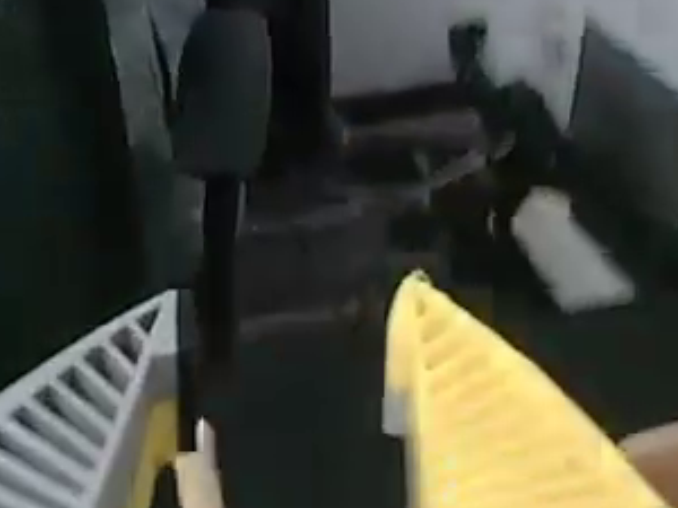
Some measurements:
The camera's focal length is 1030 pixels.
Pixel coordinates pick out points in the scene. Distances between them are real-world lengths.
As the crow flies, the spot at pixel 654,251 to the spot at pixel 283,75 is 61.5 cm.
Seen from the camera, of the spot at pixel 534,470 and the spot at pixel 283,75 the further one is the spot at pixel 283,75.
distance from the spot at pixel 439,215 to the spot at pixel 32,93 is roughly 94.5 cm
